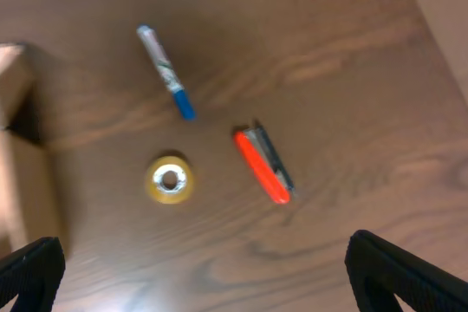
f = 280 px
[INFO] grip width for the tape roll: 0.058 metres
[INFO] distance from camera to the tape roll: 0.333 metres
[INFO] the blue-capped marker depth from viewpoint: 0.362 metres
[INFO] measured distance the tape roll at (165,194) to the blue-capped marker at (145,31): 0.210 metres
